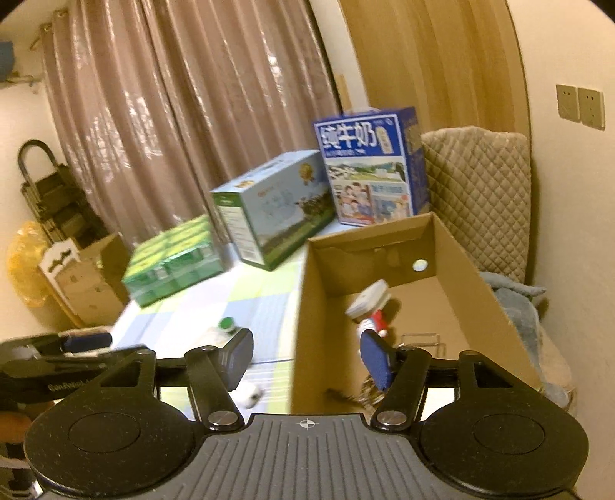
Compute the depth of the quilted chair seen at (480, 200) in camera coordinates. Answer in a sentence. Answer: It's roughly 667 mm from the lens.
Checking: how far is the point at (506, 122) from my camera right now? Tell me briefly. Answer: About 600 mm.
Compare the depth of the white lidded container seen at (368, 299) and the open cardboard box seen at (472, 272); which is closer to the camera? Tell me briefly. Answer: Looks like the open cardboard box.
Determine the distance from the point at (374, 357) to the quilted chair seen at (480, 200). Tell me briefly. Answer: Roughly 746 mm.
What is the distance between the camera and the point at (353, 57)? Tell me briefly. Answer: Somewhere near 589 mm.
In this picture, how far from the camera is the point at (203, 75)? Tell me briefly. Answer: 1240 mm, roughly.
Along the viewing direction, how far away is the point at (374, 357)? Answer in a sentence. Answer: The camera is 108 mm from the point at (374, 357).
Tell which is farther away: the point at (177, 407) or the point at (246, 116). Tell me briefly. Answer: Probably the point at (246, 116).
